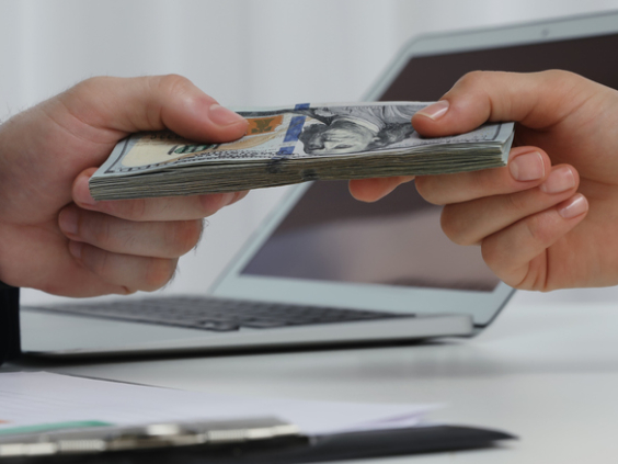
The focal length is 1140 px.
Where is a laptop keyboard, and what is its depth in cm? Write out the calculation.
Position in the image: (218, 313)
Edges: (33, 307), (412, 316)
Apparent size = sqrt((412 - 33)^2 + (316 - 307)^2) = 379 px
Real size ≈ 18.3 cm
Distance = focal length * real size / apparent size = 1140 * 18.3 / 379 = 55.0 cm
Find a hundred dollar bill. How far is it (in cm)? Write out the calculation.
Position in the image: (296, 150)
Edges: (90, 182), (511, 134)
Apparent size = sqrt((511 - 90)^2 + (182 - 134)^2) = 424 px
Real size ≈ 13.9 cm
Distance = focal length * real size / apparent size = 1140 * 13.9 / 424 = 37.4 cm
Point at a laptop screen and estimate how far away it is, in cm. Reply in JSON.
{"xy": [405, 212], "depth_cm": 64.6}
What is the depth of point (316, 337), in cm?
48.0
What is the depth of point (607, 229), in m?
0.463
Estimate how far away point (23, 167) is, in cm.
45.4
